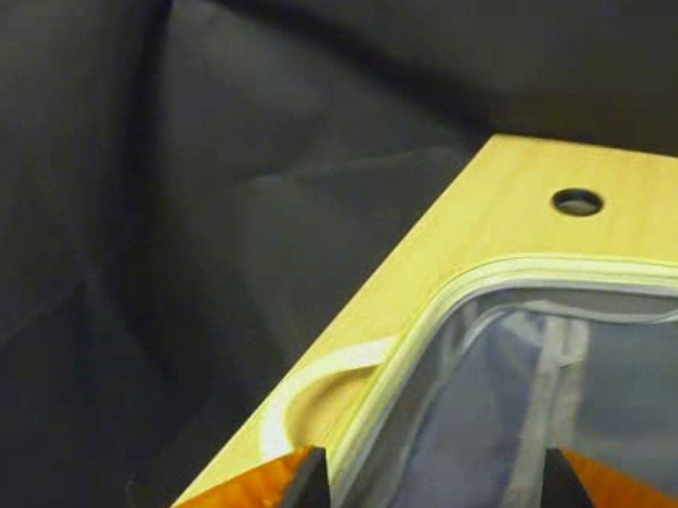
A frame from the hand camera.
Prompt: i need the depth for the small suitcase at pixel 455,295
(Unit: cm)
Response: approx. 24.9 centimetres

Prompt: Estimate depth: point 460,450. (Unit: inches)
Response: approx. 7.9 inches

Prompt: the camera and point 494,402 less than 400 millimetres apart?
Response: yes

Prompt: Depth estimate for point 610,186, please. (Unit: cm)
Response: approx. 43.1 centimetres

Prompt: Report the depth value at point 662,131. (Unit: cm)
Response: approx. 45.0 centimetres

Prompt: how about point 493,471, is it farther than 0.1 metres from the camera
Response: yes

